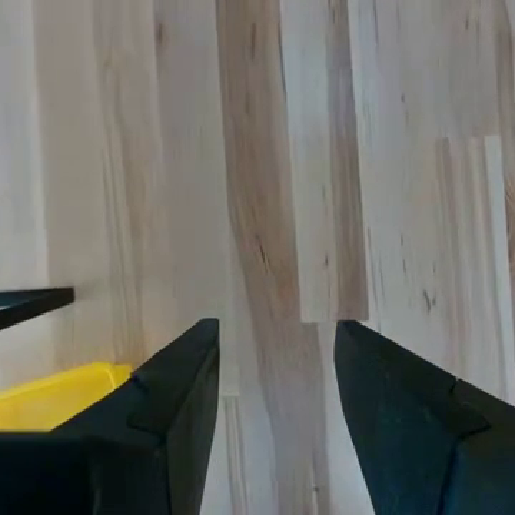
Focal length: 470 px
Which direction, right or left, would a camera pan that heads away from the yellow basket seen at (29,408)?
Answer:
right
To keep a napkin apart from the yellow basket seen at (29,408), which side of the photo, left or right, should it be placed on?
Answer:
right
